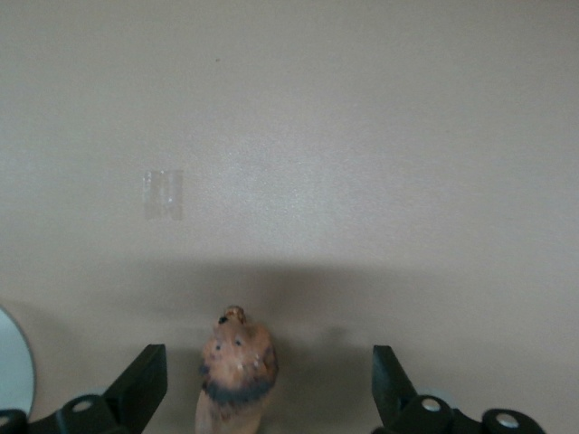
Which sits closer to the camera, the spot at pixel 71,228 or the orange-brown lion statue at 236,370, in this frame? The orange-brown lion statue at 236,370.
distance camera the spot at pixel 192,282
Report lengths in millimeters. 203 millimeters.
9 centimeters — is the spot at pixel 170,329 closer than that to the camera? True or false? False.
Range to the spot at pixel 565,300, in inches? 8.0 inches.
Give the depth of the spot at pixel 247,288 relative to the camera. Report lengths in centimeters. 20.3 centimeters.
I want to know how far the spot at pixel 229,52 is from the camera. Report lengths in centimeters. 20.6 centimeters.
